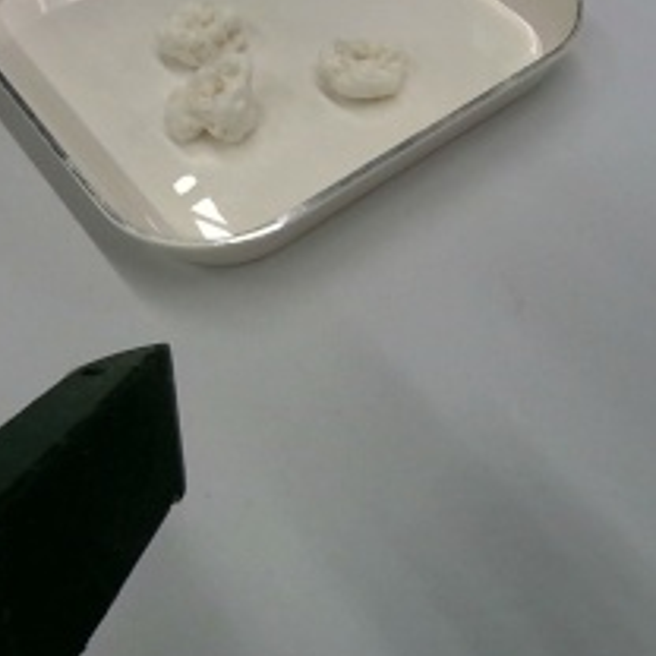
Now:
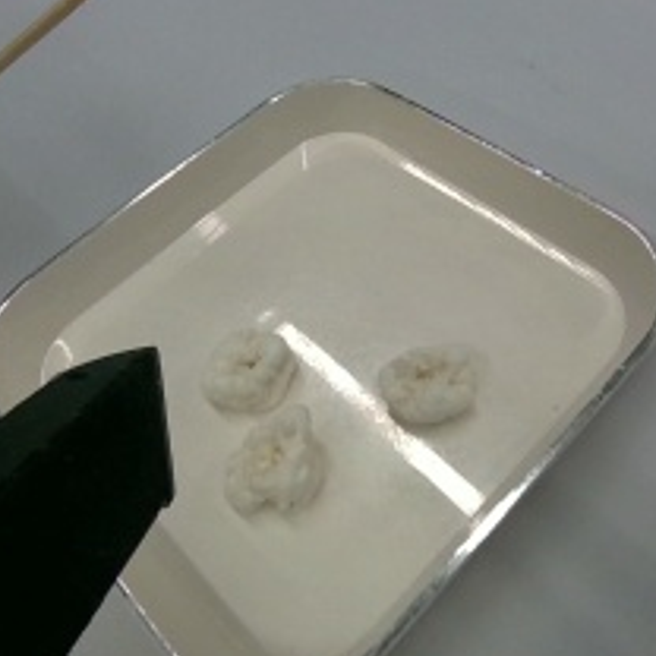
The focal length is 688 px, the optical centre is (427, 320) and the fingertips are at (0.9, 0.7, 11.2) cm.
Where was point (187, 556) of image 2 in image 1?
[122, 167]
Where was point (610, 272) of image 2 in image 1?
[532, 19]
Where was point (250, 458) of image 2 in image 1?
[193, 93]
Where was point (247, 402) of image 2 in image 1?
[196, 53]
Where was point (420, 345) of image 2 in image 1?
[361, 36]
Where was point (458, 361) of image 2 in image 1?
[392, 52]
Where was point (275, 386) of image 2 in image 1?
[225, 47]
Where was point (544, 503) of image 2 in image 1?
[446, 169]
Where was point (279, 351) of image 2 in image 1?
[232, 18]
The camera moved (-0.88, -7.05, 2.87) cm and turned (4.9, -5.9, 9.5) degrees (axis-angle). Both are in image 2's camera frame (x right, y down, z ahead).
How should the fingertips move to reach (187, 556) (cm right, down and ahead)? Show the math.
Same point in image 1: (122, 167)
Lens distortion: small
With the camera's turn undone = (122, 167) rotated by (-4.9, 5.9, -9.5) degrees = (191, 276)
Disparity in y = 276 - 556 = -280 px
Pixels from centre = 276 - 320 = -44 px
Depth = (focal length * move down - pixels from centre * move ahead) / disparity = (688 * (-7.05) - (-44) * 2.87) / (-280) = (-4850.4 - (-126.28)) / (-280) = -4724.12 / (-280) = 16.9 cm
Right of the camera = (x - centre x) * depth / focal length = (187 - 427) * 16.9 / 688 = -5.9 cm
Down from the camera = (y - centre y) * depth / focal length = (556 - 320) * 16.9 / 688 = 5.8 cm
From the fingertips = (right, down, depth) - fingertips = (-5.9, 5.8, 16.9) - (0.9, 0.7, 11.2) = (-6.8, 5.1, 5.7) cm
If I closed now, would that point be between the fingertips? no
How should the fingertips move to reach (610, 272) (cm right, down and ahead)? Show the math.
Same point in image 1: (532, 19)
Lens distortion: small
With the camera's turn undone = (532, 19) rotated by (-4.9, 5.9, -9.5) degrees = (555, 63)
Disparity in y = 63 - 272 = -209 px
Pixels from centre = 63 - 320 = -257 px
Depth = (focal length * move down - pixels from centre * move ahead) / disparity = (688 * (-7.05) - (-257) * 2.87) / (-209) = (-4850.4 - (-737.59)) / (-209) = -4112.81 / (-209) = 19.7 cm
Right of the camera = (x - centre x) * depth / focal length = (610 - 427) * 19.7 / 688 = 5.2 cm
Down from the camera = (y - centre y) * depth / focal length = (272 - 320) * 19.7 / 688 = -1.4 cm
From the fingertips = (right, down, depth) - fingertips = (5.2, -1.4, 19.7) - (0.9, 0.7, 11.2) = (4.3, -2.1, 8.5) cm
If I closed now, would that point be between the fingertips? no
